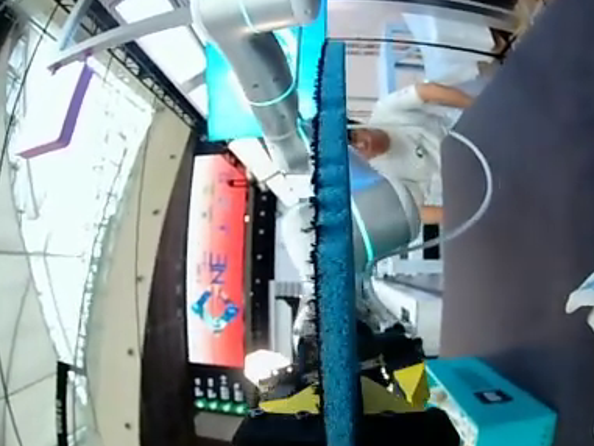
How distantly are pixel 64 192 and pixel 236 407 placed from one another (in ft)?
17.095

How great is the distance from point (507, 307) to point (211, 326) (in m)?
6.466

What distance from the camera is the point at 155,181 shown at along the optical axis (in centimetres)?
572.4

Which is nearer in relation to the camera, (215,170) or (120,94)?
(120,94)

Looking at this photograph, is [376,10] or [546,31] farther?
[376,10]

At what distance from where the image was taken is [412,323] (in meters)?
2.501

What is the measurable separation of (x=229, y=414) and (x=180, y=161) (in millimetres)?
5253

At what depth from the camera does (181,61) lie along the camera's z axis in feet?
11.138

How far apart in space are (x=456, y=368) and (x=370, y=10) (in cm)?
206.8

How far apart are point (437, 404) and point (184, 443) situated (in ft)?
22.481

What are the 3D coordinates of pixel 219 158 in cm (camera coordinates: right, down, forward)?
(-169.7, -139.8, 691.1)

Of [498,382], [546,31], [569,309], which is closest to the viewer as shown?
[569,309]

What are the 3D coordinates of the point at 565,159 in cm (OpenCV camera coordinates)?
(38.2, -10.4, 35.7)

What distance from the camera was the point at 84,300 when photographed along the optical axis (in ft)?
14.557

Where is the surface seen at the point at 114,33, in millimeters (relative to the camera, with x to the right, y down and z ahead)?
(-1335, -1345, 1790)

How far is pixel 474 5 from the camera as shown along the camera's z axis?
4.659ft

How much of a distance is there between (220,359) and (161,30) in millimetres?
5989

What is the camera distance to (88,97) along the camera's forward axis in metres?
3.780

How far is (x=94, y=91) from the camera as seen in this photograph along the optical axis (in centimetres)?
384.8

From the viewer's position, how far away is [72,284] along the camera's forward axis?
4.252 meters

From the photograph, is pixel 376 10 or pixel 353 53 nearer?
pixel 376 10

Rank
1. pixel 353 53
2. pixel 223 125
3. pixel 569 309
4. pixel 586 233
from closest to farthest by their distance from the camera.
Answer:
1. pixel 569 309
2. pixel 586 233
3. pixel 223 125
4. pixel 353 53

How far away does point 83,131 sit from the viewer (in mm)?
3949
